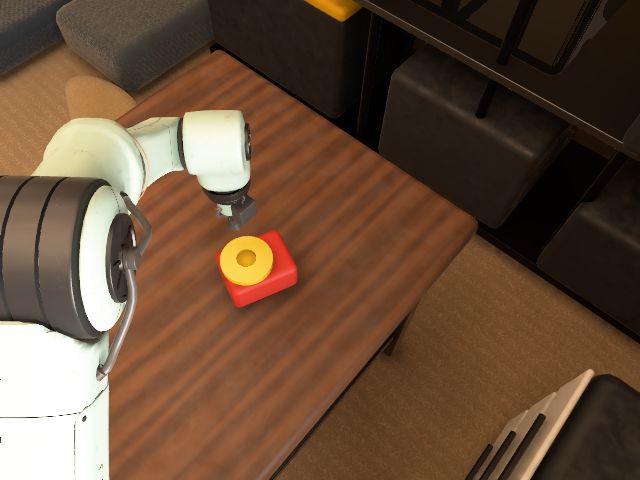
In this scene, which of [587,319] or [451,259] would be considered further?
[587,319]

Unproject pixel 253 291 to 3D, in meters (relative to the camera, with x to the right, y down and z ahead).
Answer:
(-0.120, 0.093, 0.977)

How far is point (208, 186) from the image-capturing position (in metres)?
0.726

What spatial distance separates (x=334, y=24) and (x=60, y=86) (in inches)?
51.54

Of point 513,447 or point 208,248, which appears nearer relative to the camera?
point 208,248

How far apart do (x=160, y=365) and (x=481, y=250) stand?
1375 mm

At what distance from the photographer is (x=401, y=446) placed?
1641 mm

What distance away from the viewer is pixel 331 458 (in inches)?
63.73

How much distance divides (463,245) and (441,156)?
0.800m

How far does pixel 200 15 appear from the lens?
2340 millimetres

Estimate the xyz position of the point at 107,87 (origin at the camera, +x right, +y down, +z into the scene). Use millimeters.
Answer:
(-816, -585, 2069)

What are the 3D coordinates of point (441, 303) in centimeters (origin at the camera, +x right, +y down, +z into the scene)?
(42.5, 22.2, 188.4)

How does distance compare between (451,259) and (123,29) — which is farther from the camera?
(123,29)

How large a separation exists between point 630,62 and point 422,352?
1.054m

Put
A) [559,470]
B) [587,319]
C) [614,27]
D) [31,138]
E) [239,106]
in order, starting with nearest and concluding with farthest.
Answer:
[559,470]
[239,106]
[614,27]
[587,319]
[31,138]

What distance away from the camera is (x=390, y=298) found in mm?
1036

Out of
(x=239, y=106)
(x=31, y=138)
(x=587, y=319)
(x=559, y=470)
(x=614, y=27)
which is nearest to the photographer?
(x=559, y=470)

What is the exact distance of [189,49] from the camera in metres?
2.401

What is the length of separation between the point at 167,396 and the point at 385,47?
1.666 meters

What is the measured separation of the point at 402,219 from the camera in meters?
1.128

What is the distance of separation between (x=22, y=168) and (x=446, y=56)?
1.664 m

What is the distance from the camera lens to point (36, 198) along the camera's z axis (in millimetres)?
311

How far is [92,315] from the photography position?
32.0 centimetres
